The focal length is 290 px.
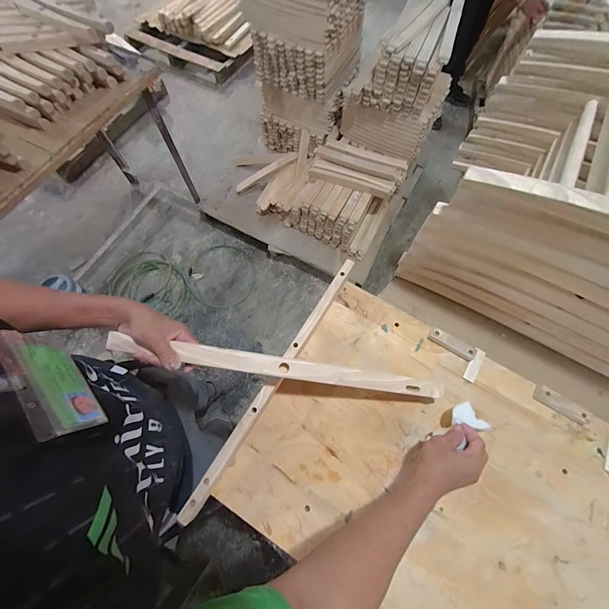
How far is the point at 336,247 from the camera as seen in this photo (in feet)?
5.01

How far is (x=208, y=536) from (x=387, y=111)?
1.97 meters

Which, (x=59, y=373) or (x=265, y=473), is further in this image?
(x=265, y=473)

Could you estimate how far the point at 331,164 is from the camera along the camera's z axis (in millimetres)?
1449

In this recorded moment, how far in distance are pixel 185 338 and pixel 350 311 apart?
343 mm

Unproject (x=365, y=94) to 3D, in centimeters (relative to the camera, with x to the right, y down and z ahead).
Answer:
(26.8, -91.9, 126.8)

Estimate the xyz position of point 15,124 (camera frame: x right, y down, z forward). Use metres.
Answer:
(-0.907, -0.565, 0.910)

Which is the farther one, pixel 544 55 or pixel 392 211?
pixel 392 211

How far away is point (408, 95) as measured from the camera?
47.88 inches

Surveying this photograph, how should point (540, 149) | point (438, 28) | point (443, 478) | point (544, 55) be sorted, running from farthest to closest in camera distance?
point (438, 28), point (540, 149), point (544, 55), point (443, 478)

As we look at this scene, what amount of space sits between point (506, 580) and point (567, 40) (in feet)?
3.20

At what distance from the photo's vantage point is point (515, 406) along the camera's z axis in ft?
1.89

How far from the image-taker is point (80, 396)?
0.902 feet

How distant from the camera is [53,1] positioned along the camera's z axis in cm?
86.9

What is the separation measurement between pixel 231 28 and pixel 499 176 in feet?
8.53

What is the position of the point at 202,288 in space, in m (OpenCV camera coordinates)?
(-0.562, -0.088, 1.606)

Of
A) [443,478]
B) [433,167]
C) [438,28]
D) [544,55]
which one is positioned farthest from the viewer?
[433,167]

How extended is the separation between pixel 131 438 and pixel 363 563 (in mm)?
312

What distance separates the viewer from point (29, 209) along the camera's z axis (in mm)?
1799

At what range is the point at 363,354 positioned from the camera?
0.61 meters

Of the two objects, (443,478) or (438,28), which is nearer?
(443,478)

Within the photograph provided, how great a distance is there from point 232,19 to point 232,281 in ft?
6.42

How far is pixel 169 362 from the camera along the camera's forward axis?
1.495ft
